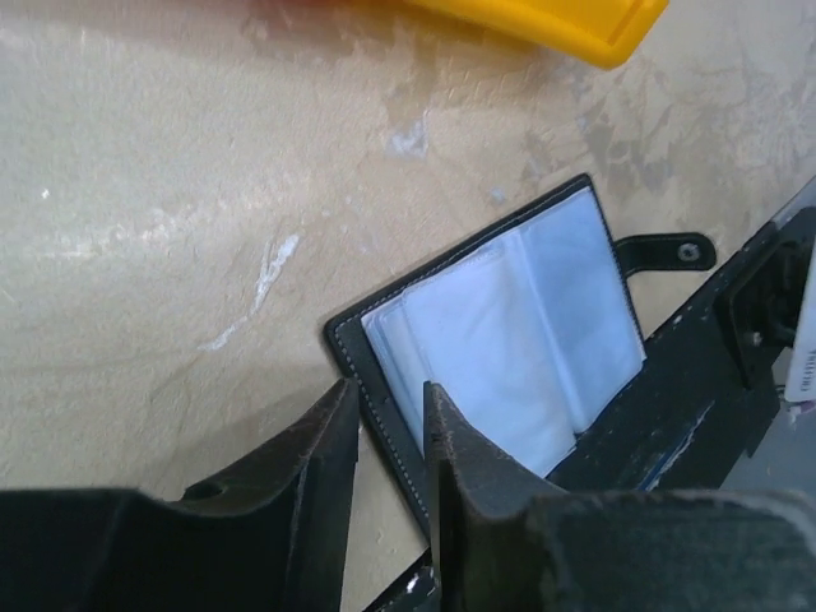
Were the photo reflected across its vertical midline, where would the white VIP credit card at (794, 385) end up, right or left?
left
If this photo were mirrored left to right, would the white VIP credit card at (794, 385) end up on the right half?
no
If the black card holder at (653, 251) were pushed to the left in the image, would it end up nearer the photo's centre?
yes
